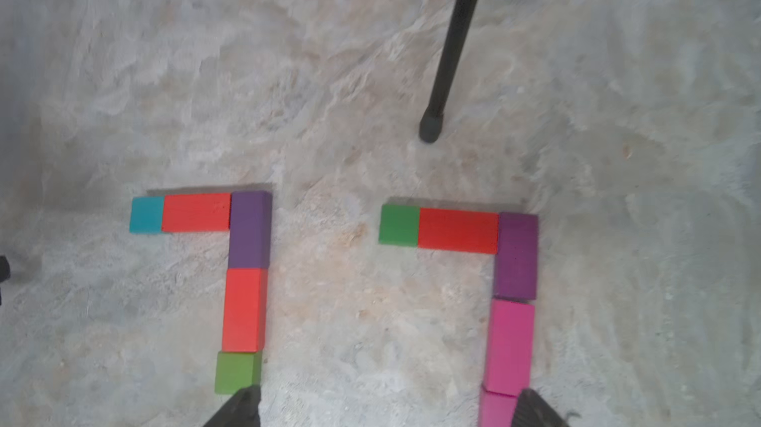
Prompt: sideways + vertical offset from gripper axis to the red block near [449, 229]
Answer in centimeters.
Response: To line the gripper up with the red block near [449, 229] in its own frame, it should move 4.8 cm to the right and 4.2 cm down.

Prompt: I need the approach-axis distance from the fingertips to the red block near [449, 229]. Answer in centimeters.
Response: 16.3 cm more.

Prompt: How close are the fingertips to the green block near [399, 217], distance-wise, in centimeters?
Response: Something like 17.6 cm.

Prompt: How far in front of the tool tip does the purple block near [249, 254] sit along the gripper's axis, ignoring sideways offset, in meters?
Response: The purple block near [249, 254]: 0.167 m.

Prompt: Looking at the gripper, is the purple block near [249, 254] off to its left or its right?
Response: Left, judging by the image.

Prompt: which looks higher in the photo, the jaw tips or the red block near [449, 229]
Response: In the photo, the red block near [449, 229] appears higher than the jaw tips.

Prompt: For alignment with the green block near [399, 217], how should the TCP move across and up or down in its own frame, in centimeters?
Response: Aligning the claw with the green block near [399, 217] in the gripper's own frame takes 0.9 cm to the right and 3.7 cm down.

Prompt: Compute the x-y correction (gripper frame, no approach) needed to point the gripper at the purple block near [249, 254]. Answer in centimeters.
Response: Shift 11.3 cm to the left and 6.7 cm down.

